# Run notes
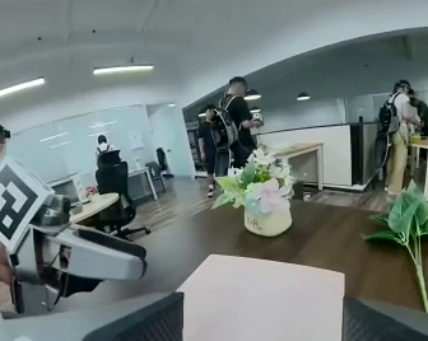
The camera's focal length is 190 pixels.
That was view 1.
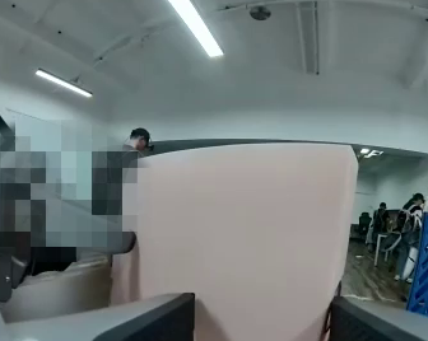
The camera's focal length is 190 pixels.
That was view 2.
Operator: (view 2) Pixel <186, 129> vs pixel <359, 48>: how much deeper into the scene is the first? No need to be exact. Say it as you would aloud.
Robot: one hundred sixty-nine centimetres
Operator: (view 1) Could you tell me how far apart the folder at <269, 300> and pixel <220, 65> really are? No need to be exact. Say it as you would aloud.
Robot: four hundred forty-two centimetres
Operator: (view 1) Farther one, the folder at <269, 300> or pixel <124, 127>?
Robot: pixel <124, 127>
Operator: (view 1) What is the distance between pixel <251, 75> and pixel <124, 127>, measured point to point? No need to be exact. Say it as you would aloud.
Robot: three hundred thirty-two centimetres
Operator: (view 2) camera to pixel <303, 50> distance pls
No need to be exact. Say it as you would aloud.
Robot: two hundred forty-three centimetres
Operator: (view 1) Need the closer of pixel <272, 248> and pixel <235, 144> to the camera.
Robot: pixel <272, 248>
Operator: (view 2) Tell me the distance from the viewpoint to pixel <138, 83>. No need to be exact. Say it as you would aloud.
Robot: four hundred sixty-seven centimetres
